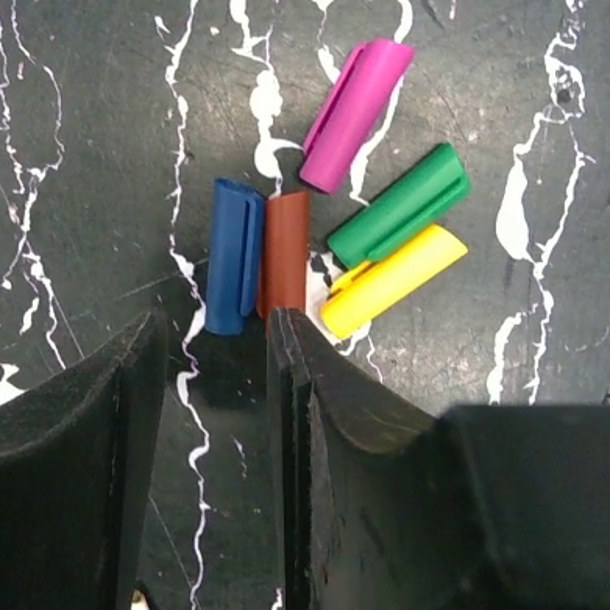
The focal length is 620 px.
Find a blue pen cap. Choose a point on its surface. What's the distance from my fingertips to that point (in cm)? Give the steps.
Where the fingertips would meet: at (215, 318), depth: about 14.9 cm
Blue pen cap: at (239, 205), depth: about 16.2 cm
Ahead = object depth - fingertip depth = 16.2 - 14.9 = 1.3 cm
Right of the fingertips: about 0.6 cm
Down from the fingertips: about -2.8 cm
Distance = sqrt(ahead^2 + right^2 + down^2) = sqrt(1.3^2 + 0.6^2 + (-2.8)^2) = 3.1 cm
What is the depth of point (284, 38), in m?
0.165
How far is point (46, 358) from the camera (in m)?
0.183
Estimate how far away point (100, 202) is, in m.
0.175
